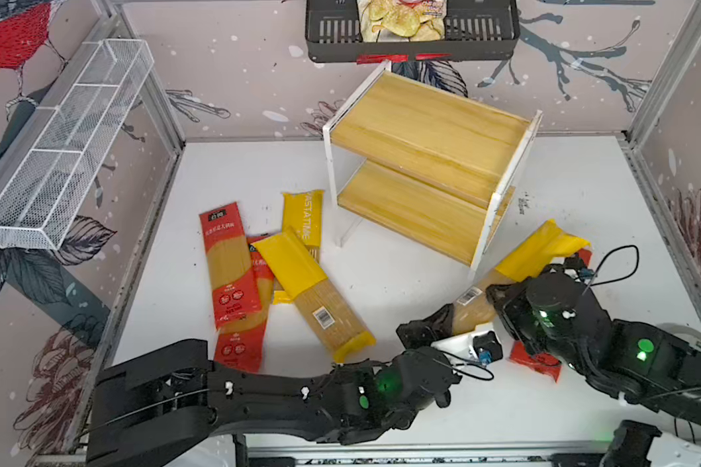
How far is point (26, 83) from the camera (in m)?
0.780
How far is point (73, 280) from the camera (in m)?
0.880
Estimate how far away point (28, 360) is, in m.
0.776
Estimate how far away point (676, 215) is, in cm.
111.5
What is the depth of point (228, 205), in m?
1.084
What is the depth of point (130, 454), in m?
0.415
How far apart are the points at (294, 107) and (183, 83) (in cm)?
26.6
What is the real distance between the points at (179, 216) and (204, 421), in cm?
73.9
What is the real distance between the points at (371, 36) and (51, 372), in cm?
80.5
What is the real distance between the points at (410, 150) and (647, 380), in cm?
43.1
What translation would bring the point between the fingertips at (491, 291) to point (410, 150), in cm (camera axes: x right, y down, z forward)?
-12.8, -22.3, -0.2
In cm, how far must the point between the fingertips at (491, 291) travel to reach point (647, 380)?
28.1
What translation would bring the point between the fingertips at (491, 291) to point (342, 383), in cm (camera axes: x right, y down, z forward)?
-22.2, 7.2, -17.6
